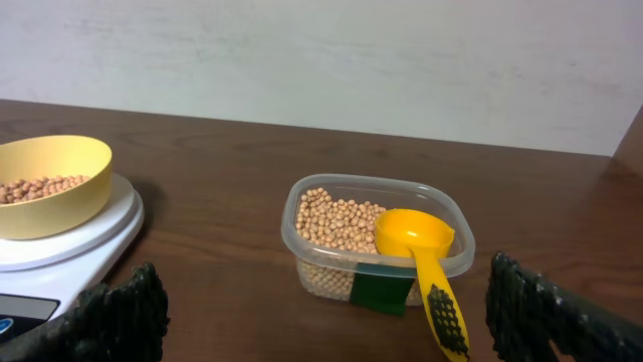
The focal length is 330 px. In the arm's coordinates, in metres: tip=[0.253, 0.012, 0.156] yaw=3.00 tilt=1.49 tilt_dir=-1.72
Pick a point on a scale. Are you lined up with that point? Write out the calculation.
Scale: pixel (54, 265)
Going straight down, the gripper lands: below the image
Error right in the image ≈ -0.212 m
Error up in the image ≈ 0.134 m
Image right, in the arm's axes = (cos(yaw), sin(yaw)) = (cos(3.00), sin(3.00)) = (-0.990, 0.141)
Image up, in the arm's axes = (-sin(yaw), cos(yaw)) = (-0.141, -0.990)
Move = error right · image right + error up · image up = -0.212 · (-0.990, 0.141) + 0.134 · (-0.141, -0.990) = (0.191, -0.163) m
Target = tip + move = (0.253, 0.012) + (0.191, -0.163) = (0.444, -0.151) m
Distance to move = √(0.191² + (-0.163)²) = 0.251 m
Lined up (within 0.02 m)? 0.251 ≥ 0.02, so no
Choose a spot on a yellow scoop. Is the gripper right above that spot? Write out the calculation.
Yellow scoop: pixel (414, 235)
Going straight down, the gripper lands: below the image
Error right in the image ≈ 0.093 m
Error up in the image ≈ 0.165 m
Image right, in the arm's axes = (cos(yaw), sin(yaw)) = (cos(3.00), sin(3.00)) = (-0.990, 0.141)
Image up, in the arm's axes = (-sin(yaw), cos(yaw)) = (-0.141, -0.990)
Move = error right · image right + error up · image up = 0.093 · (-0.990, 0.141) + 0.165 · (-0.141, -0.990) = (-0.115, -0.150) m
Target = tip + move = (0.253, 0.012) + (-0.115, -0.150) = (0.138, -0.138) m
Distance to move = √((-0.115)² + (-0.150)²) = 0.189 m
Lined up (within 0.02 m)? 0.189 ≥ 0.02, so no
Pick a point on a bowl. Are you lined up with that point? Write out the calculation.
Bowl: pixel (50, 156)
Going straight down, the gripper lands: below the image
Error right in the image ≈ -0.267 m
Error up in the image ≈ 0.230 m
Image right, in the arm's axes = (cos(yaw), sin(yaw)) = (cos(3.00), sin(3.00)) = (-0.990, 0.141)
Image up, in the arm's axes = (-sin(yaw), cos(yaw)) = (-0.141, -0.990)
Move = error right · image right + error up · image up = -0.267 · (-0.990, 0.141) + 0.230 · (-0.141, -0.990) = (0.232, -0.265) m
Target = tip + move = (0.253, 0.012) + (0.232, -0.265) = (0.485, -0.253) m
Distance to move = √(0.232² + (-0.265)²) = 0.352 m
Lined up (within 0.02 m)? 0.352 ≥ 0.02, so no
